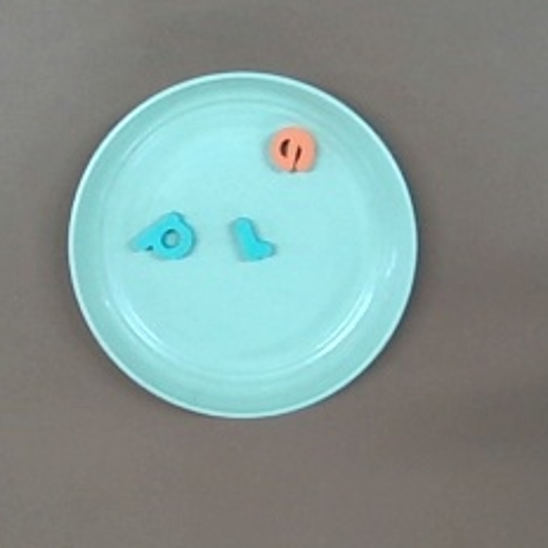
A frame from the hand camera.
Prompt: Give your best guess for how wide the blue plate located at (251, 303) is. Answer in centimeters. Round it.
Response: Approx. 20 centimeters.

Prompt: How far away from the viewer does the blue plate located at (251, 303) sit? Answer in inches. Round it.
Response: Approx. 22 inches.

